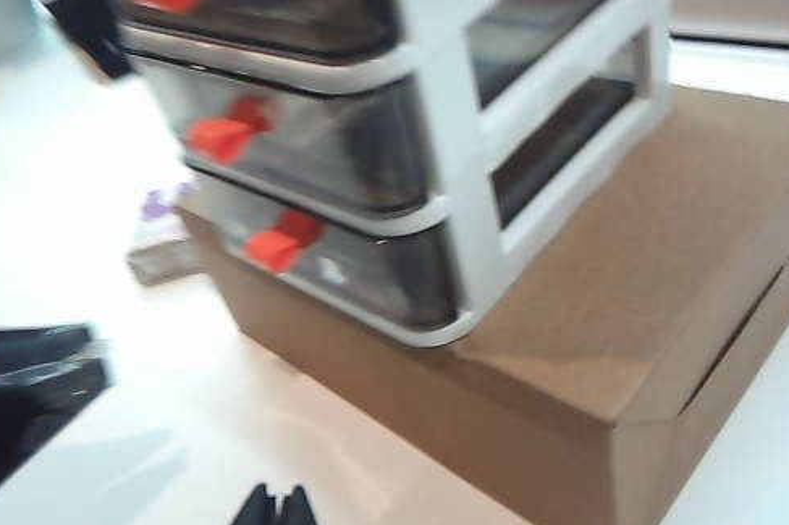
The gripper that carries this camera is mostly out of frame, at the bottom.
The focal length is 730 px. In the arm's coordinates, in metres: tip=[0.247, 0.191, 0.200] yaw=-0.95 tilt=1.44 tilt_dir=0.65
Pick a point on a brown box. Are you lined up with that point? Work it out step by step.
Brown box: pixel (584, 401)
Going straight down, the gripper lands: below the image
Offset right in the image ≈ 0.055 m
Offset up in the image ≈ 0.085 m
Image right, in the arm's axes = (cos(yaw), sin(yaw)) = (cos(-0.95), sin(-0.95)) = (0.582, -0.813)
Image up, in the arm's axes = (-sin(yaw), cos(yaw)) = (0.813, 0.582)
Move = offset right × image right + offset up × image up = 0.055 × (0.582, -0.813) + 0.085 × (0.813, 0.582) = (0.101, 0.005) m
Target = tip + move = (0.247, 0.191) + (0.101, 0.005) = (0.348, 0.196) m
Length of the move = √(0.101² + 0.005²) = 0.101 m
Lined up (within 0.02 m)? 0.101 ≥ 0.02, so no
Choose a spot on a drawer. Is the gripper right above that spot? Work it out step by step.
Drawer: pixel (396, 280)
Going straight down, the gripper lands: below the image
Offset right in the image ≈ 0.005 m
Offset up in the image ≈ 0.123 m
Image right, in the arm's axes = (cos(yaw), sin(yaw)) = (cos(-0.95), sin(-0.95)) = (0.582, -0.813)
Image up, in the arm's axes = (-sin(yaw), cos(yaw)) = (0.813, 0.582)
Move = offset right × image right + offset up × image up = 0.005 × (0.582, -0.813) + 0.123 × (0.813, 0.582) = (0.103, 0.068) m
Target = tip + move = (0.247, 0.191) + (0.103, 0.068) = (0.350, 0.259) m
Length of the move = √(0.103² + 0.068²) = 0.123 m
Lined up (within 0.02 m)? 0.123 ≥ 0.02, so no
